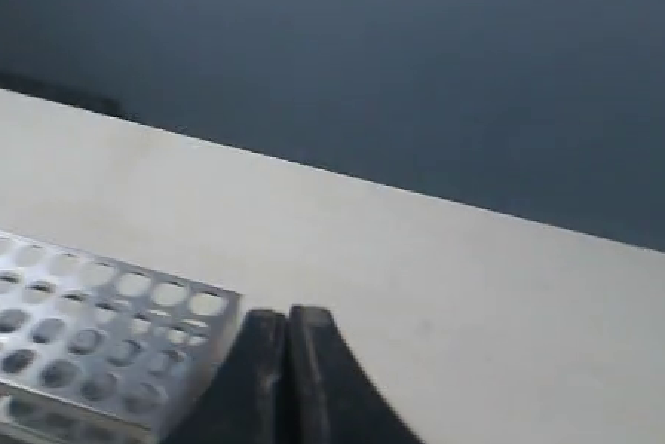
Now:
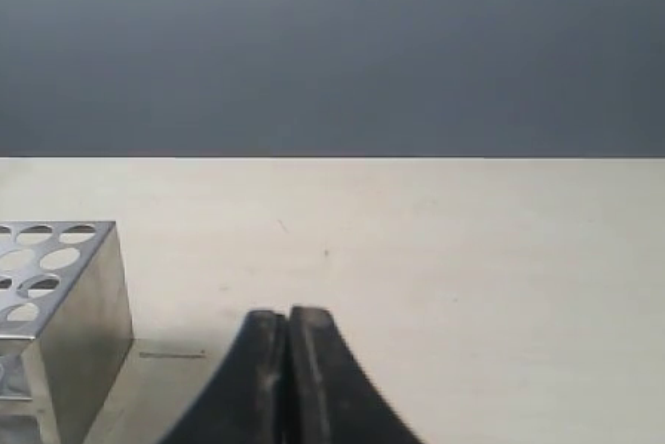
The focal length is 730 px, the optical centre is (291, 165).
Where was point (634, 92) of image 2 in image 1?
out of view
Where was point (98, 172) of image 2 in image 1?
[222, 171]
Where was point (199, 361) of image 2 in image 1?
hidden
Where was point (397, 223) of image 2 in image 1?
[501, 310]
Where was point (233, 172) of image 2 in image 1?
[349, 202]
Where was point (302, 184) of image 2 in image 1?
[414, 235]
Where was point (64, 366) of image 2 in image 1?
out of view
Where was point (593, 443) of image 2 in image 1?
out of view
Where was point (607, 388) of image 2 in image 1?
out of view
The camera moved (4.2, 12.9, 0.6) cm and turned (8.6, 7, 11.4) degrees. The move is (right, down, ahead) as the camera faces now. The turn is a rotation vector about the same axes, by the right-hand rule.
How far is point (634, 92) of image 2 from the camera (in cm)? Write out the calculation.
Same point in image 1: out of view, so can't triangulate
Estimated depth ≈ 88.0 cm
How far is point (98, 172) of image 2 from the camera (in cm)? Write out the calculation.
Same point in image 1: (222, 171)
Lens distortion: small
Corrected for the turn = (222, 171) rotated by (-8.6, -7, -11.4) degrees = (143, 305)
Disparity in y = 305 − 172 = 133 px
Pixels from centre = 305 − 165 = 140 px
Depth = (focal length × move down − pixels from centre × move ahead) / disparity = (730 × 12.9 − 140 × 0.6) / 133 = (9417 − 84) / 133 = 9333 / 133 = 70.2 cm
